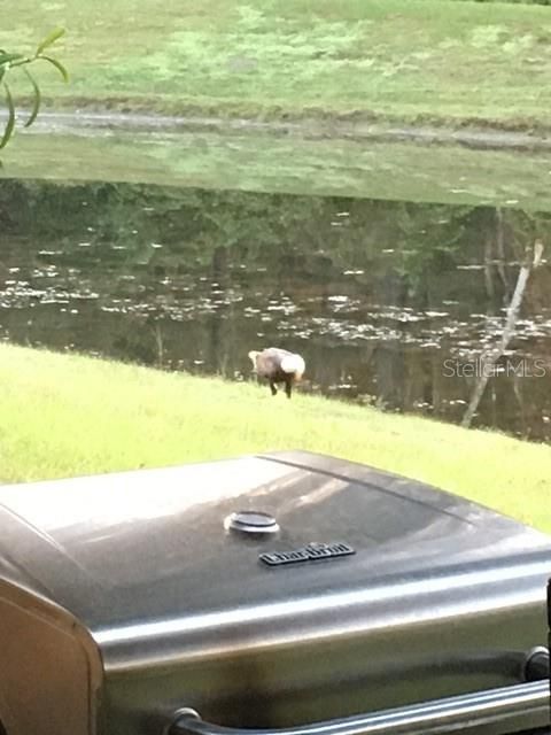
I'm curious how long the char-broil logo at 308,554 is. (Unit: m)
0.11 m
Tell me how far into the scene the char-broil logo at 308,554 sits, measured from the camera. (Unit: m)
2.47 m
